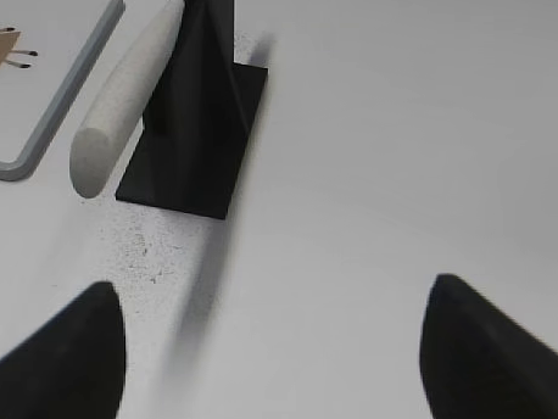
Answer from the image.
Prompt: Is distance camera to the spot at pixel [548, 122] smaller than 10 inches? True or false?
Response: False.

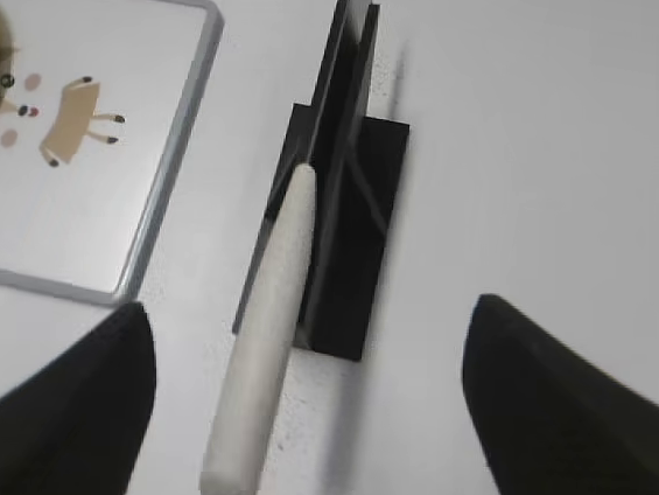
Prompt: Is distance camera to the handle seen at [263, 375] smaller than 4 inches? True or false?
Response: False.

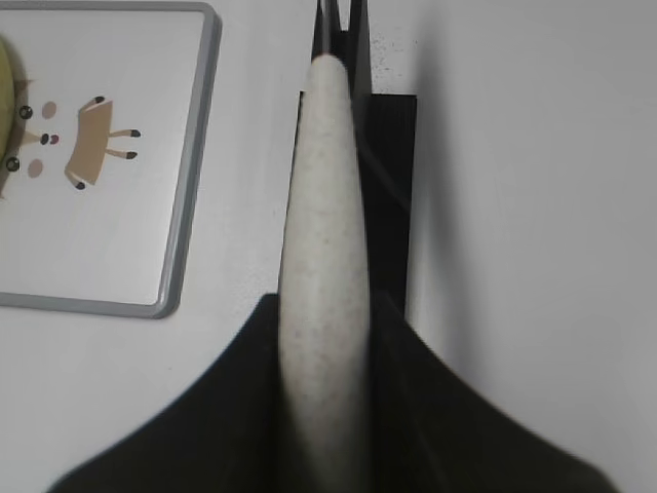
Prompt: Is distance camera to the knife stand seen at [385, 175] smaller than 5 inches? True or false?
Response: False.

